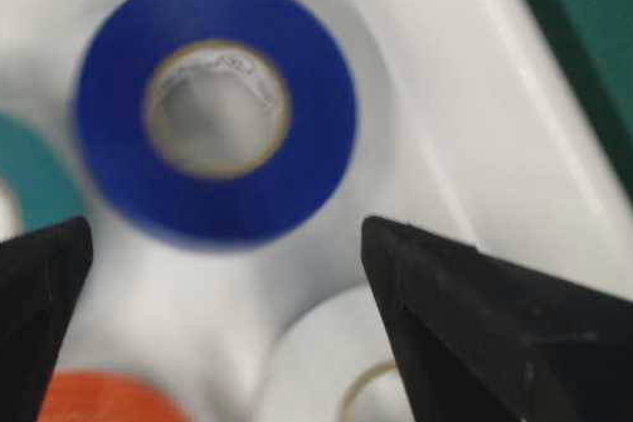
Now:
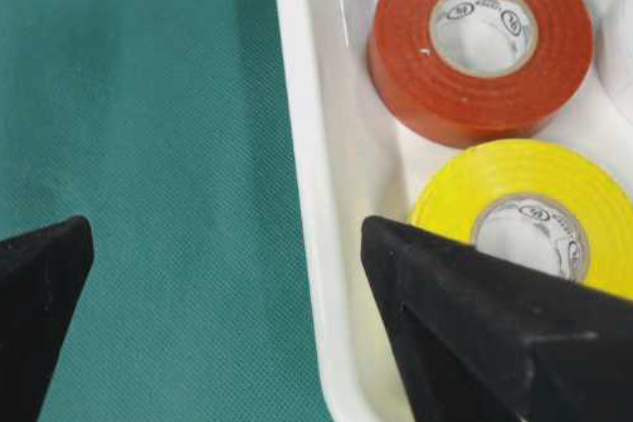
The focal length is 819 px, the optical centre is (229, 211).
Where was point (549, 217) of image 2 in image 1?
out of view
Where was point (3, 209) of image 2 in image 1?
out of view
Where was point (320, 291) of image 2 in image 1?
out of view
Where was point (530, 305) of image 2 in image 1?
on the gripper
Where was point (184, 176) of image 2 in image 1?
out of view
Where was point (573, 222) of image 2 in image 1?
out of view
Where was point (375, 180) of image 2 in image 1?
out of view
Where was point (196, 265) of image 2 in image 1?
out of view
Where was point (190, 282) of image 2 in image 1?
out of view
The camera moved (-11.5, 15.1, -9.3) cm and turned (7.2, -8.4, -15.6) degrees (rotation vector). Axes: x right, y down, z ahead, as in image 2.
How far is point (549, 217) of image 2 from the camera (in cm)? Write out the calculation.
Same point in image 1: out of view, so can't triangulate
Depth by eye ≈ 25.9 cm
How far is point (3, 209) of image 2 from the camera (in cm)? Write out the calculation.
Same point in image 1: out of view, so can't triangulate
Depth by eye ≈ 28.4 cm
